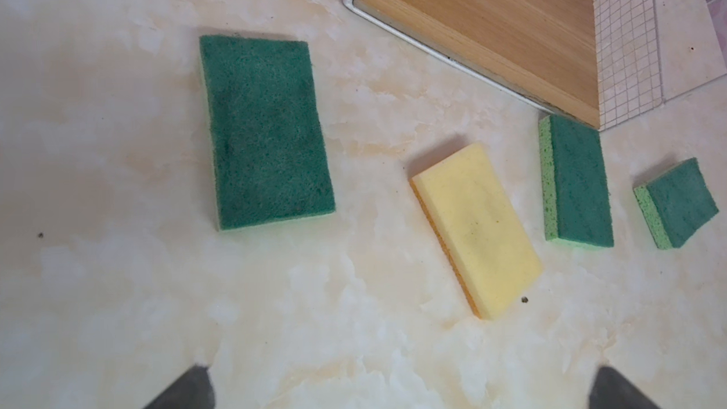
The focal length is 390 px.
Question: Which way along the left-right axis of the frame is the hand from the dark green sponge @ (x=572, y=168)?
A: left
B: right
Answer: A: left

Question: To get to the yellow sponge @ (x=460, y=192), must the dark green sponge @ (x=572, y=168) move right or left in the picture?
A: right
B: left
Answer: B: left

